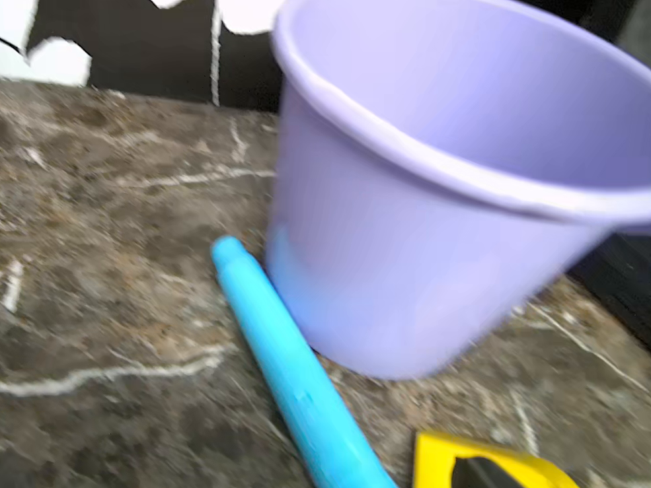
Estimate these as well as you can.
Question: How much distance separates the camera from the spot at pixel [462, 12]? Give it in mm. Reply in plain English.
Answer: From where the picture was taken, the spot at pixel [462, 12] is about 316 mm away.

Question: Which object lies further away from the lens, the spot at pixel [110, 60] or the spot at pixel [425, 357]? Reply in plain English.
Answer: Between the spot at pixel [110, 60] and the spot at pixel [425, 357], the more distant from the lens is the spot at pixel [110, 60].

Question: what is the distance from camera to the spot at pixel [538, 435] minus the distance to the spot at pixel [348, 282]
Give it in mm. Reply in plain English.
Answer: The range offset of the spot at pixel [538, 435] beyond the spot at pixel [348, 282] is 74 mm.

Question: So how far away from us is the spot at pixel [474, 438] in this picture? Give it in mm. Reply in plain English.
Answer: The camera's distance to the spot at pixel [474, 438] comes out to 308 mm.

Question: Find the depth of the spot at pixel [55, 456]. Give it in mm. Reply in plain English.
Answer: From where the picture was taken, the spot at pixel [55, 456] is about 219 mm away.

